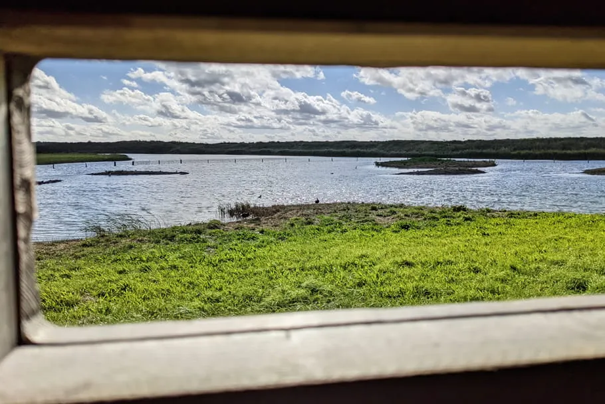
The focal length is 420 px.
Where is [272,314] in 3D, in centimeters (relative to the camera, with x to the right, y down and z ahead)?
(-7, 25, 91)

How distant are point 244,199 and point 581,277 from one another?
10.7 m

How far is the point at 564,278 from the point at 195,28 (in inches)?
188

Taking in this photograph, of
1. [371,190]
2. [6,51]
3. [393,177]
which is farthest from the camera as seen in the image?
[393,177]

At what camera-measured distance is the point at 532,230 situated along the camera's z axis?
23.7ft

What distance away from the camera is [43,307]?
4160 millimetres

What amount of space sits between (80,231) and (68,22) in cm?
1004

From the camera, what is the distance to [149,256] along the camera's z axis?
6.24 metres

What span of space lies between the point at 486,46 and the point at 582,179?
23619 mm

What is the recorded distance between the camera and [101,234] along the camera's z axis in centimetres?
845

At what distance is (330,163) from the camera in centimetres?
4556

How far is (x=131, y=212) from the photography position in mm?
11844

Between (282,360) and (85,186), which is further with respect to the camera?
(85,186)

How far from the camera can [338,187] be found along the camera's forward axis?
20.1 meters

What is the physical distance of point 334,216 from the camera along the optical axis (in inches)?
390

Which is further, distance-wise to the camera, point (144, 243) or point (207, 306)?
point (144, 243)

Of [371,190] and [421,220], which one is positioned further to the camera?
[371,190]

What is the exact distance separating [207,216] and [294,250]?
18.6 feet

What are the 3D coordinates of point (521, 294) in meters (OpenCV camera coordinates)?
(2.04, 0.86, 3.88)

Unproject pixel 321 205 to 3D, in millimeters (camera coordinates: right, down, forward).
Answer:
(546, 105, 12047)

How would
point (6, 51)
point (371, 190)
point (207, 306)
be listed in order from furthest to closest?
point (371, 190) > point (207, 306) > point (6, 51)

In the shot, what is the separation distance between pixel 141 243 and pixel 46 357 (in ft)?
23.9

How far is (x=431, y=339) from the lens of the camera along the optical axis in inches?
31.2
